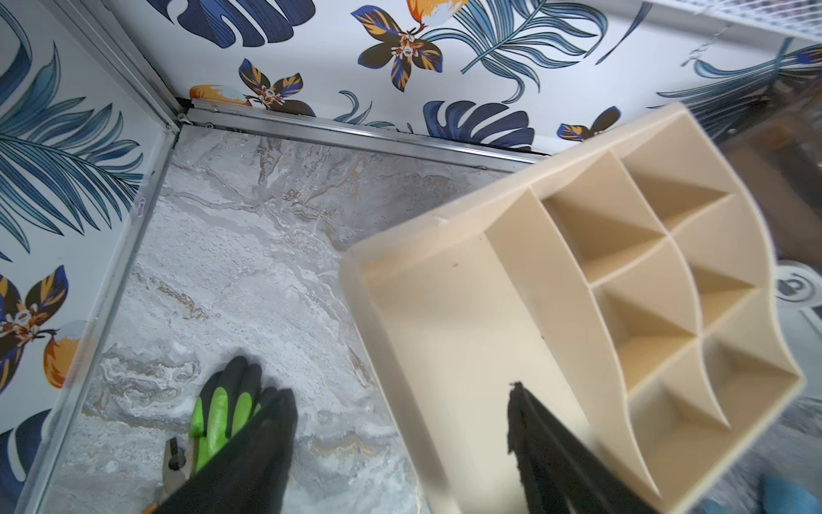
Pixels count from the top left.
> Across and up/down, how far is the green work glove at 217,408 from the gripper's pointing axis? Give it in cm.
19.9 cm left, 19.8 cm down
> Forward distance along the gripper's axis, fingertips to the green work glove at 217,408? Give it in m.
0.137 m
